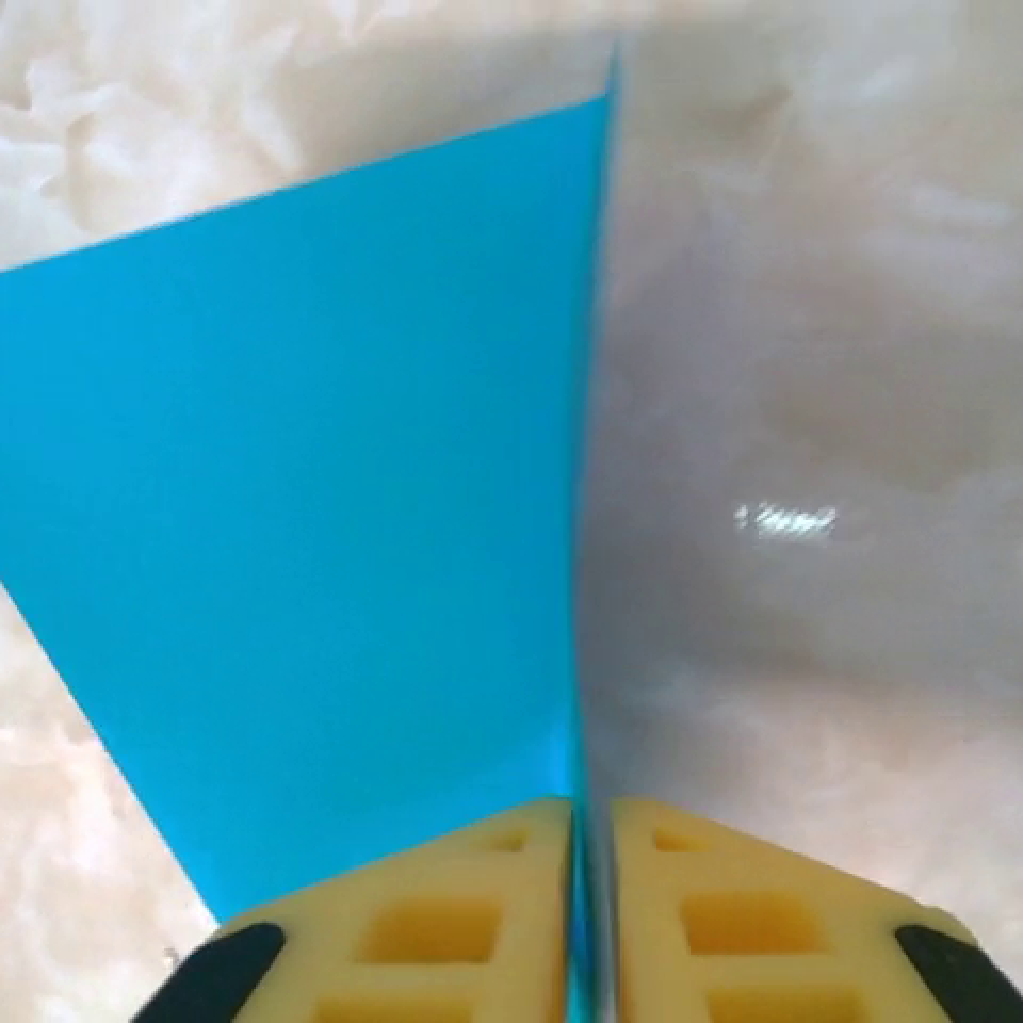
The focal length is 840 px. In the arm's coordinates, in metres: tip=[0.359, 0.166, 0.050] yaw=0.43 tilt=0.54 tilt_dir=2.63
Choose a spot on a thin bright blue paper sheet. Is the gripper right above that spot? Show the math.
Thin bright blue paper sheet: at (254, 446)
Going straight down, the gripper lands at: (683, 733)
Error right in the picture ≈ -0.076 m
Error up in the picture ≈ 0.048 m
Picture right, in the arm's axes = (cos(yaw), sin(yaw)) = (cos(0.43), sin(0.43)) = (0.909, 0.417)
Picture up, in the arm's axes = (-sin(yaw), cos(yaw)) = (-0.417, 0.909)
Move = error right × picture right + error up × picture up = -0.076 × (0.909, 0.417) + 0.048 × (-0.417, 0.909) = (-0.089, 0.012) m
Target = tip + move = (0.359, 0.166) + (-0.089, 0.012) = (0.270, 0.178) m
Distance to move = √((-0.089)² + 0.012²) = 0.090 m
Lined up (within 0.02 m)? 0.090 ≥ 0.02, so no
